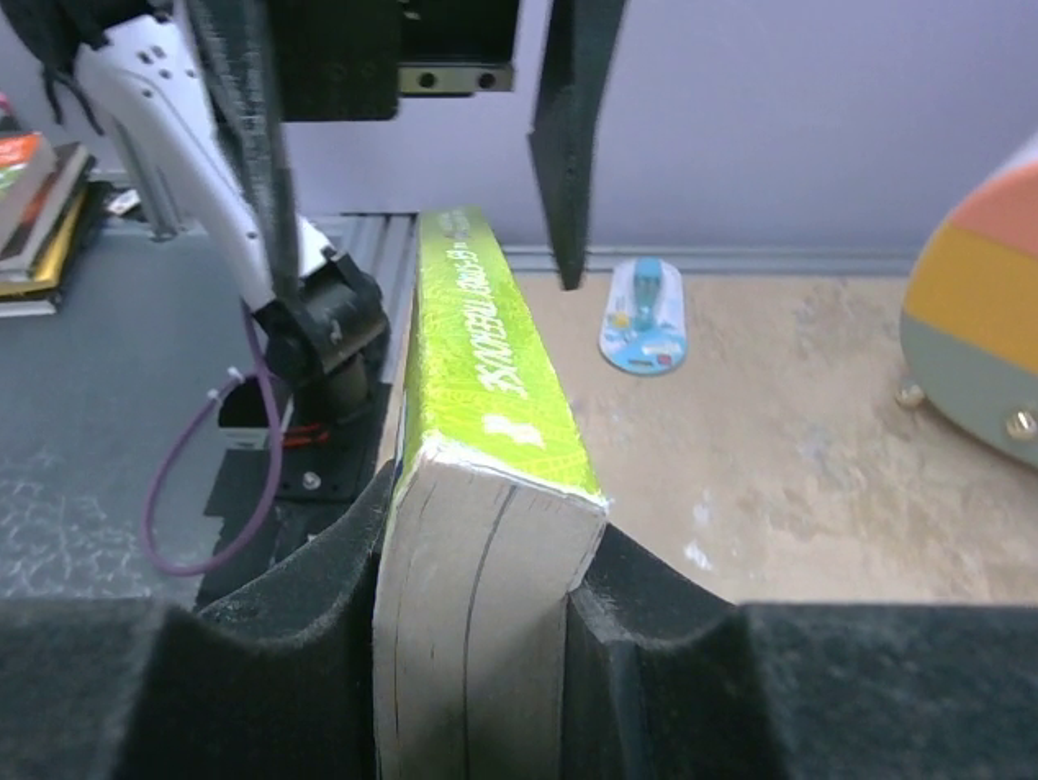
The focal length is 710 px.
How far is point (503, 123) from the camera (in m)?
0.725
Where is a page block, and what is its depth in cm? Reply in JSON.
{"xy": [487, 535], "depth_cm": 7.9}
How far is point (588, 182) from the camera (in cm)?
19.4
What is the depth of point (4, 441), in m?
0.613
